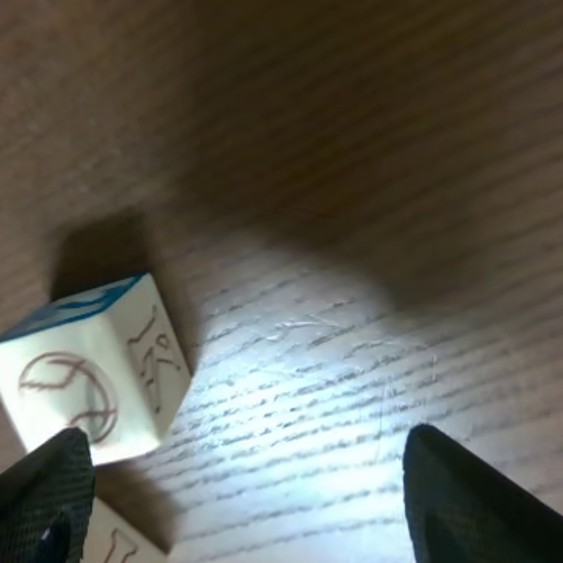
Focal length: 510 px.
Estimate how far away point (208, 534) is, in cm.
14.2
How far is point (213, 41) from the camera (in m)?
0.105
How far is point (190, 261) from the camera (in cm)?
12.0
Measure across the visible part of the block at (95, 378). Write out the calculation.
Physical span ≈ 3.9 cm
Opposite edges: (8, 414), (178, 346)
Span in the image = √((178 − 8)² + (414 − 346)²) = 183 px
